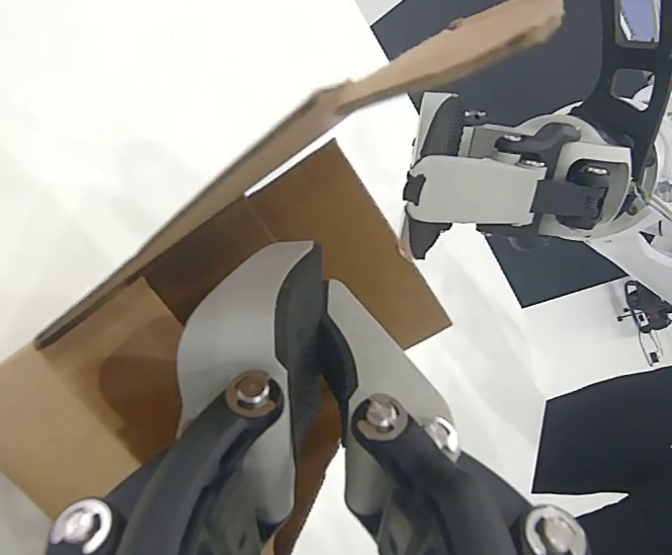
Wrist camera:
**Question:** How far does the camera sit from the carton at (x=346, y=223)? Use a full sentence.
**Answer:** From the lens, the carton at (x=346, y=223) is about 15.6 centimeters away.

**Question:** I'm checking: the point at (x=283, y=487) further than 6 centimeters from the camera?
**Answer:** yep

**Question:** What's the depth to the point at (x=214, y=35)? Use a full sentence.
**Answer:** Looking through the camera, the point at (x=214, y=35) is about 31.3 centimeters away.

